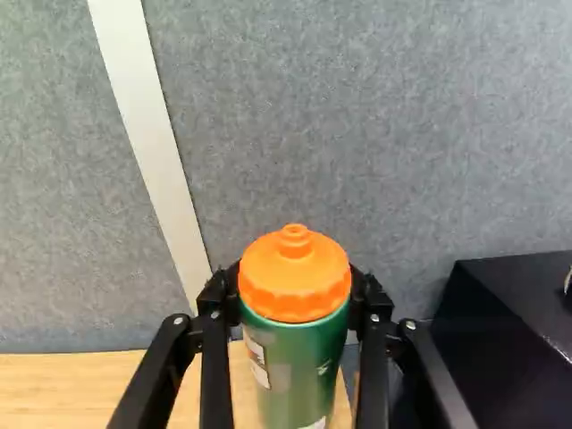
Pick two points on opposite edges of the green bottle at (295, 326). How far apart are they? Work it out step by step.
Actual span ≈ 5.9 cm
Edge pixels: (243, 326), (346, 326)
Span in the image = 346 - 243 = 103 px
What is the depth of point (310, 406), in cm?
14.4
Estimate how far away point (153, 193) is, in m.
0.23
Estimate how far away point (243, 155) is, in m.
0.22
